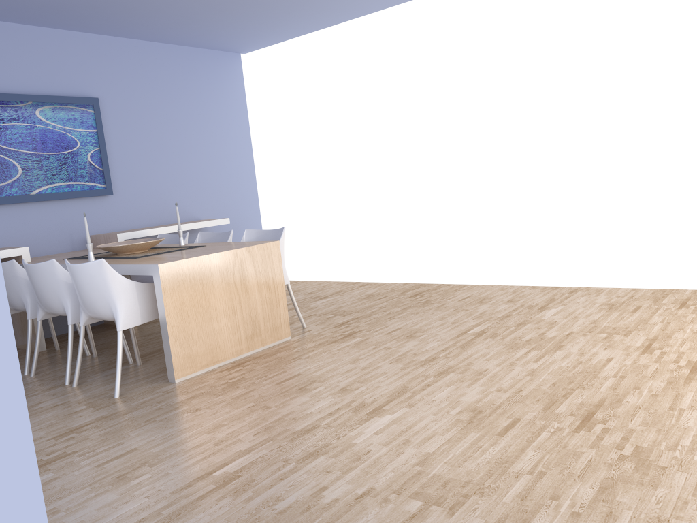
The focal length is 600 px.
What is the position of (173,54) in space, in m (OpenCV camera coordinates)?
(-1.84, -2.17, 6.35)

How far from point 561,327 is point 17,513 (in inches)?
141

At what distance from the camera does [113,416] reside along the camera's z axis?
3.13 m

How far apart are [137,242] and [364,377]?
2.39m

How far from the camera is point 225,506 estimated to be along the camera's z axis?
2.10 meters

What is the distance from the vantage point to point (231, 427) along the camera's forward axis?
111 inches

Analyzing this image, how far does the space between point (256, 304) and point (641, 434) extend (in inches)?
99.6

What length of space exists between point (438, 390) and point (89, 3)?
4.10 meters

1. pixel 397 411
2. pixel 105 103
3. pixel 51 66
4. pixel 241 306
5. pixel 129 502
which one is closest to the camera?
pixel 129 502

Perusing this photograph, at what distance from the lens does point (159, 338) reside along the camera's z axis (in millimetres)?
4822

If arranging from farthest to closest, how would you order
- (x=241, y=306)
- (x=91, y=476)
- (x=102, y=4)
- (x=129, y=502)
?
(x=102, y=4)
(x=241, y=306)
(x=91, y=476)
(x=129, y=502)

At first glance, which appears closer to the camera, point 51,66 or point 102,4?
point 102,4

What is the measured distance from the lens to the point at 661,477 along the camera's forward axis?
6.54 feet

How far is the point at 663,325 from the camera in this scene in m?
3.72

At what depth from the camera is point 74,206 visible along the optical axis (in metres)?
5.50

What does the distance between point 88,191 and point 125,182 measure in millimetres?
448

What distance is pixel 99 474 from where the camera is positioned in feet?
8.07

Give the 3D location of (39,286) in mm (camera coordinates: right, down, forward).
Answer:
(-1980, 159, 3872)

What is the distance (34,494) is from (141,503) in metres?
1.52

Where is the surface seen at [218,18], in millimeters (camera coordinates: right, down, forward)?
(-1202, -2249, 5594)

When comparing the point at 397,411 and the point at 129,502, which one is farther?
the point at 397,411

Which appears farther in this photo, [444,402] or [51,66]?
[51,66]

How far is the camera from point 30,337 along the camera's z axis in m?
4.19
